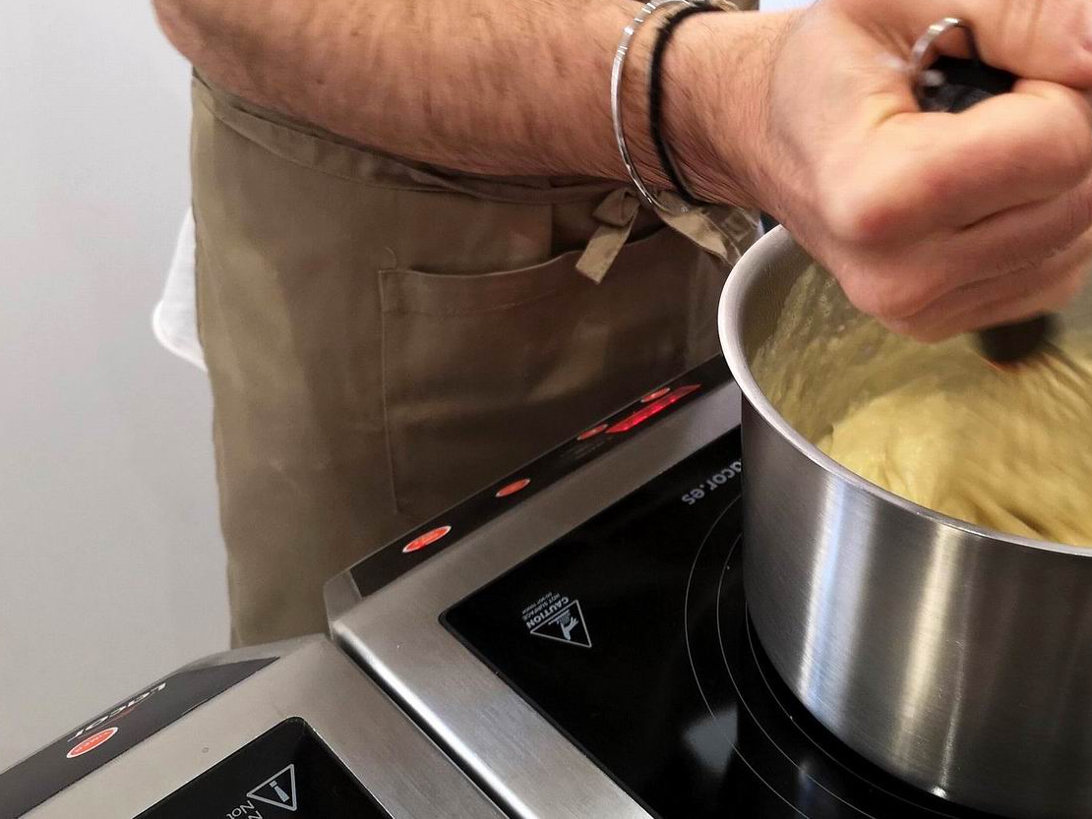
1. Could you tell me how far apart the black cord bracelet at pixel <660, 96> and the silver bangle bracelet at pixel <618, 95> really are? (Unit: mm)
15
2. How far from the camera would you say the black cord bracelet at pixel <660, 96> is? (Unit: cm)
55.2
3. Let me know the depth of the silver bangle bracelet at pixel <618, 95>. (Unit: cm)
55.4
